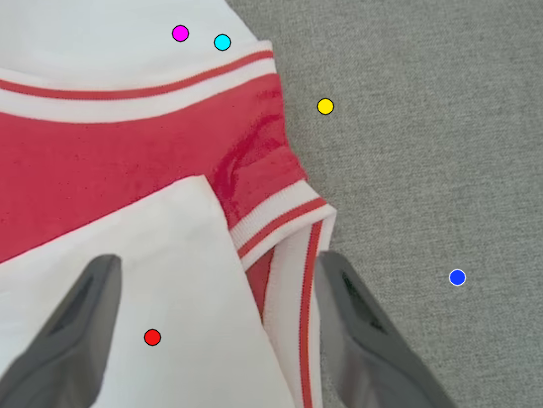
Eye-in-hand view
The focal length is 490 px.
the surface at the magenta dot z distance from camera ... 20.5 centimeters.
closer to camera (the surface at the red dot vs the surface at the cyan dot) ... The surface at the red dot.
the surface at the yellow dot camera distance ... 20.9 centimeters.
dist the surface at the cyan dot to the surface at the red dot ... 12.0 centimeters.
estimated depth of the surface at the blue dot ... 18.9 centimeters.
